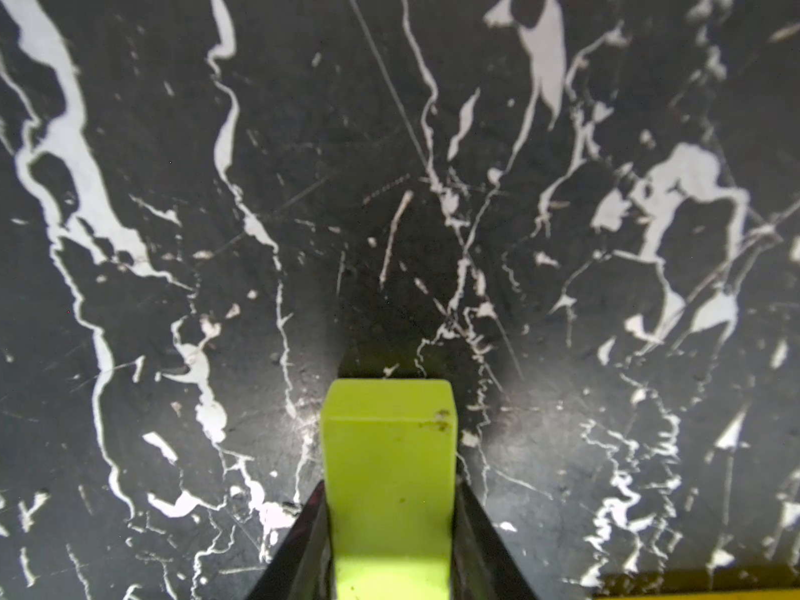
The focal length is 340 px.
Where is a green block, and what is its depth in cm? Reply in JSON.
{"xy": [390, 424], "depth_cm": 6.9}
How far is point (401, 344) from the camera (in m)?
0.08
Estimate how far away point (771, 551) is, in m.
0.10
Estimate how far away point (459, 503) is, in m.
0.08
